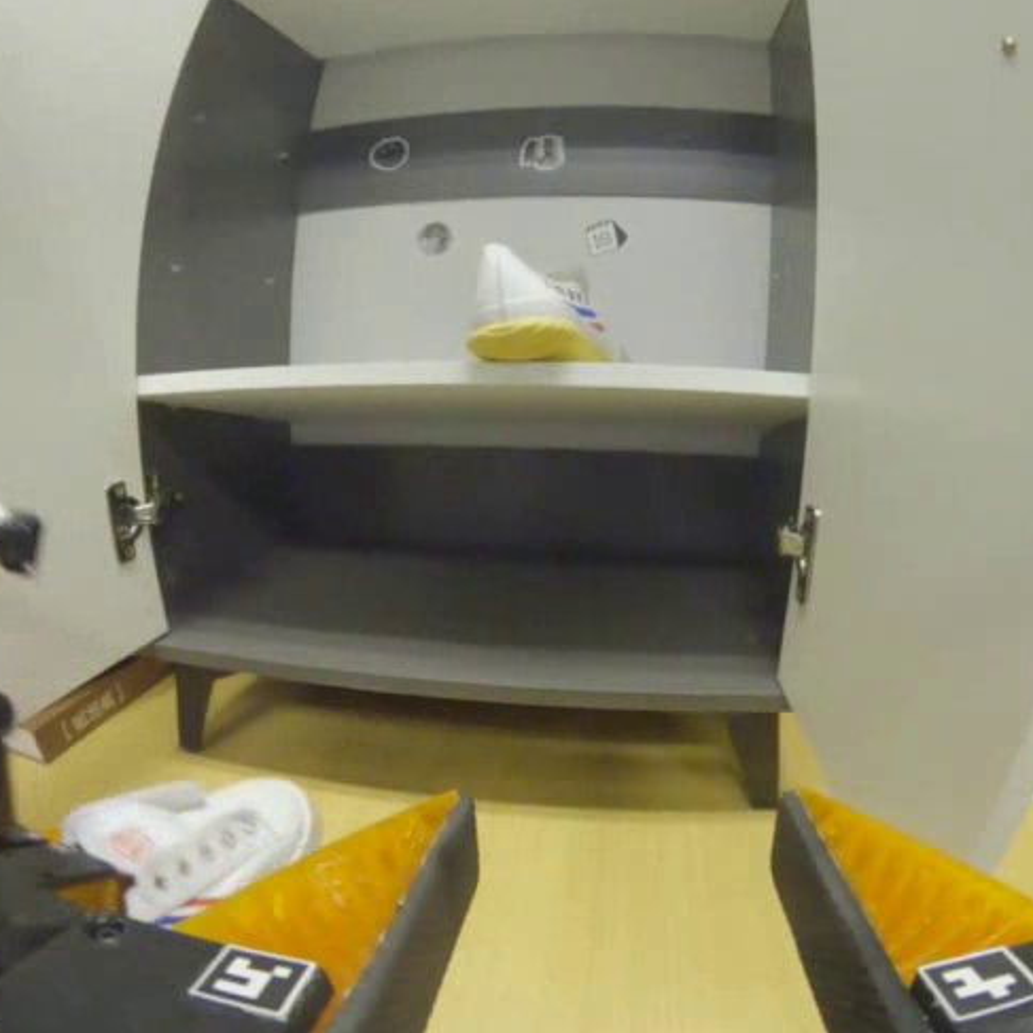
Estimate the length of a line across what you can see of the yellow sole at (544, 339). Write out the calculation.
Real span ≈ 7.0 cm
Edge pixels: (469, 338), (590, 340)
Span in the image = √((590 - 469)² + (340 - 338)²) = 121 px
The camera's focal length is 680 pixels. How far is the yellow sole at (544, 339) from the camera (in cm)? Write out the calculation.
Depth = focal length × real span / span in the image = 680 × 7.0 / 121 = 39.3 cm
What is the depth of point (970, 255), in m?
0.181
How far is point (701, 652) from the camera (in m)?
0.509
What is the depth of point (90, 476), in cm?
37.3
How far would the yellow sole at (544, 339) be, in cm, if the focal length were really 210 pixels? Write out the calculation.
Depth = focal length × real span / span in the image = 210 × 7.0 / 121 = 12.1 cm
